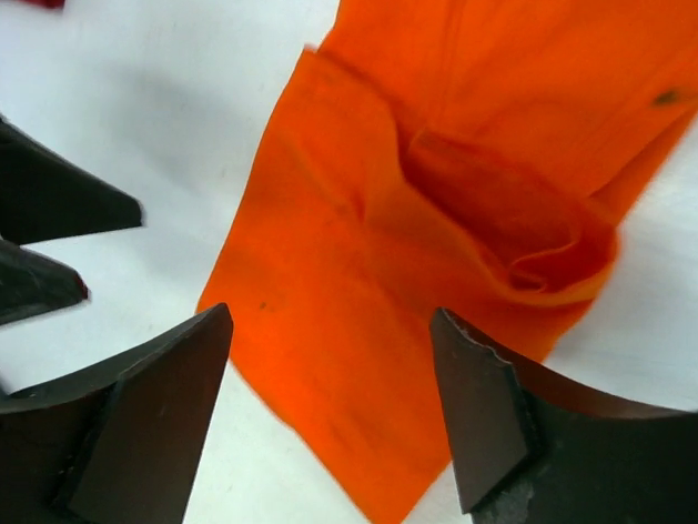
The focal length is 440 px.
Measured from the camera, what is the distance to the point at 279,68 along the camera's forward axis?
28.1cm

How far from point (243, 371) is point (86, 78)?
0.320m

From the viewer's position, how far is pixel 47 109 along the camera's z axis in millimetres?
445

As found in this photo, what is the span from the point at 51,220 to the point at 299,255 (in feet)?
0.440

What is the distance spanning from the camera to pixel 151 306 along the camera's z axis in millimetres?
363

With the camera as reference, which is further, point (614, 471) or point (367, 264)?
point (367, 264)

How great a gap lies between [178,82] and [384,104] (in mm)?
195

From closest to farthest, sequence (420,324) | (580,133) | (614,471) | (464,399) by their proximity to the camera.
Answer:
(614,471), (464,399), (580,133), (420,324)

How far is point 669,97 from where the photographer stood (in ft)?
0.549

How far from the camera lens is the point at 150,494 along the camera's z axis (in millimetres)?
91

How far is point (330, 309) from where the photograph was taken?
25.4 centimetres

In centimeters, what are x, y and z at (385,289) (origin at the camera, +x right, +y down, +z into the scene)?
(2.0, 1.5, 23.3)

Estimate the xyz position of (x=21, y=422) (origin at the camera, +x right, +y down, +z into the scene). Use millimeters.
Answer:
(-42, 21, 55)

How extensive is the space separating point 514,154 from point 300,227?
0.412 ft

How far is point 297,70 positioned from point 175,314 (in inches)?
8.32

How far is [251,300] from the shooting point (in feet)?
0.941

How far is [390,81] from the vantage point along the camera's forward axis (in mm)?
226

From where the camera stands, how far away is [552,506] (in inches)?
2.72

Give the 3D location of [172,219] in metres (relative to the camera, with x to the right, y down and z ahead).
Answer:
(-0.139, -0.034, 0.343)

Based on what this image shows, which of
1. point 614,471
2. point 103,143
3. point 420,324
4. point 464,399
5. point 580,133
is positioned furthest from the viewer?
point 103,143

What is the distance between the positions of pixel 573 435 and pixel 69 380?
0.296 feet

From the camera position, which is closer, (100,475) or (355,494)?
(100,475)
